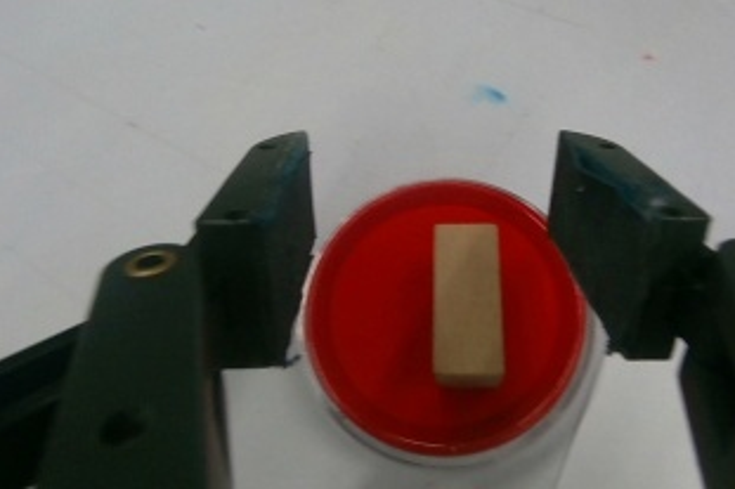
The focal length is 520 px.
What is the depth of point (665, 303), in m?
0.078
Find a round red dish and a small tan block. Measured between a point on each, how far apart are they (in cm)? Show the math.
Round red dish: at (360, 324), depth ≈ 13.9 cm
Small tan block: at (466, 303), depth ≈ 11.4 cm
Difference across the image ≈ 2.8 cm
Depth difference = 13.9 - 11.4 = 2.5 cm
Straight-line distance = √(difference across the image² + depth difference²) = √(2.8² + 2.5²) = 3.8 cm
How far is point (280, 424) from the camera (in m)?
0.142
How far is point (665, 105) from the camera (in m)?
0.178
